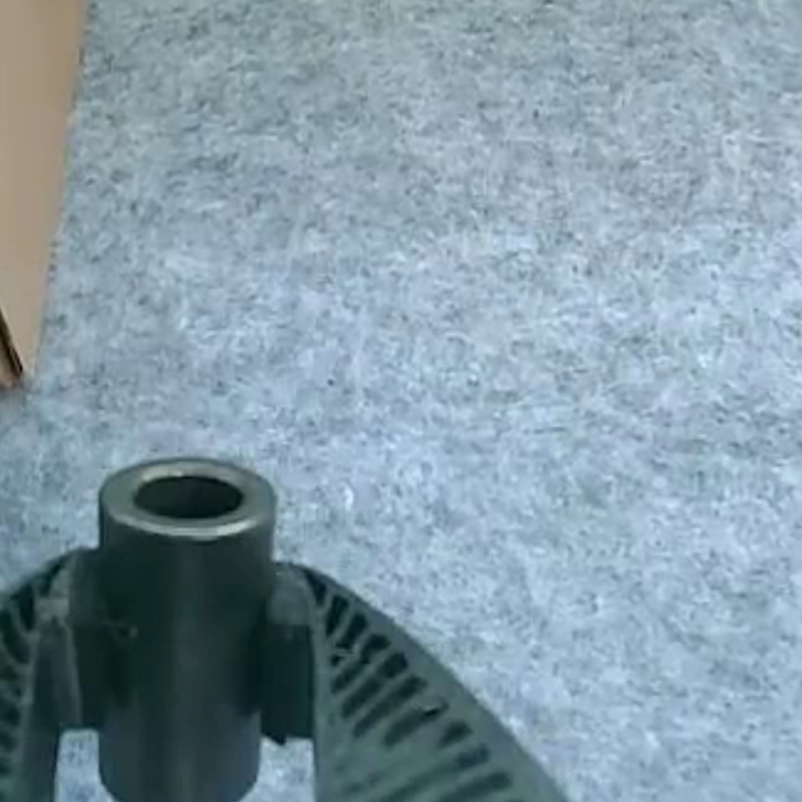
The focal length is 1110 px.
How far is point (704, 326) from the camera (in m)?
0.211
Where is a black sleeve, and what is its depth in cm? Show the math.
Pixel: (181, 662)
Endpoints: (83, 633), (265, 642)
Span in pixels = sqrt((265 - 83)^2 + (642 - 633)^2) = 182 px
Real span: about 2.0 cm
Depth = focal length * real span / span in pixels = 1110 * 2.0 / 182 = 12.2 cm
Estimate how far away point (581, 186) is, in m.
0.228
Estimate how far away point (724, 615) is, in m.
0.182
